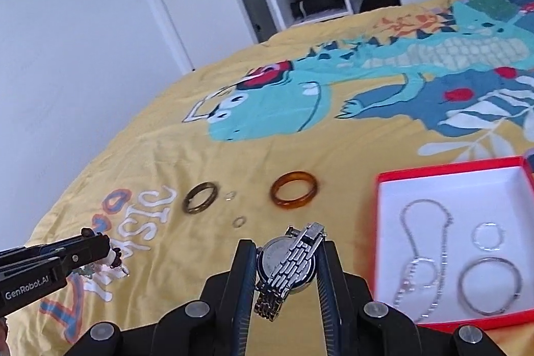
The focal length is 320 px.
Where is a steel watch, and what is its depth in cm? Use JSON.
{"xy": [287, 268], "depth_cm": 11.2}
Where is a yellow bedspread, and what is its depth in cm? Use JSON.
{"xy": [177, 148], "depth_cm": 75.5}
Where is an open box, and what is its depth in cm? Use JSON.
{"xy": [473, 174], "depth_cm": 35.6}
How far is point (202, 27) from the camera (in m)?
2.119
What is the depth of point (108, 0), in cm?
180.7
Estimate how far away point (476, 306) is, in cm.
25.2
